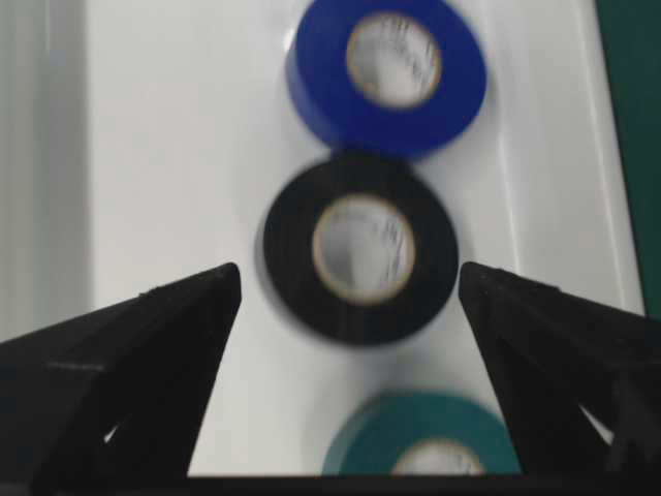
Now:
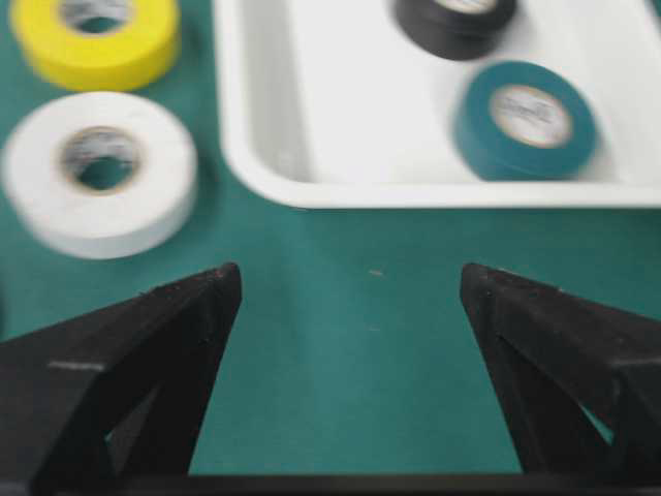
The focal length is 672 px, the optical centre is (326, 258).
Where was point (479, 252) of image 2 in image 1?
out of view
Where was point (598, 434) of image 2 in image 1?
on the gripper
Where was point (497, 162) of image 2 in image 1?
out of view
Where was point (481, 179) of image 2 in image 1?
out of view
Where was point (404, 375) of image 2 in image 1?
out of view
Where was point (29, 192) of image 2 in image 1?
out of view
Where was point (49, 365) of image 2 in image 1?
on the gripper
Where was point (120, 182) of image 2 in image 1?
out of view
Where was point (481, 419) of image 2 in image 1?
out of view
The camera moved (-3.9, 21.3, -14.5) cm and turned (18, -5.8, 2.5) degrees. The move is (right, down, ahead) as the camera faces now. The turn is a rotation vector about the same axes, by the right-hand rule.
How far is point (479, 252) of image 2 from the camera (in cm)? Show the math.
In image 1: out of view, so can't triangulate
Depth ~ 31.4 cm
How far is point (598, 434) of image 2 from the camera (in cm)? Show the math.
In image 1: it moves with the camera, so can't triangulate
Depth ~ 11.7 cm
